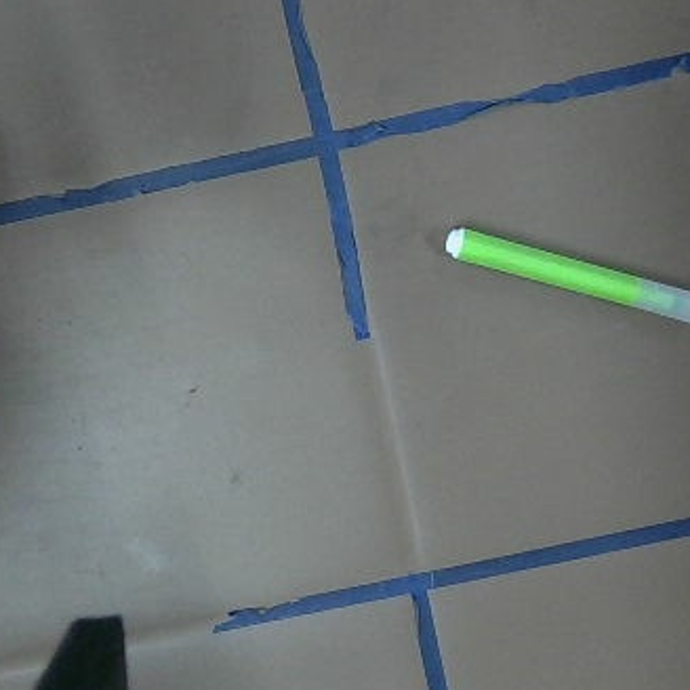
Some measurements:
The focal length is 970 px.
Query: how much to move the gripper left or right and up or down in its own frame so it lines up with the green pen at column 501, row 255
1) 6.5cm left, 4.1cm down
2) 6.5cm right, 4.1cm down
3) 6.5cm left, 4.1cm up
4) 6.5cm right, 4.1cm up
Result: 4
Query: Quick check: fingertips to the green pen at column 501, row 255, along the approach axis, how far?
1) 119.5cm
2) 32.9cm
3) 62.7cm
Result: 2
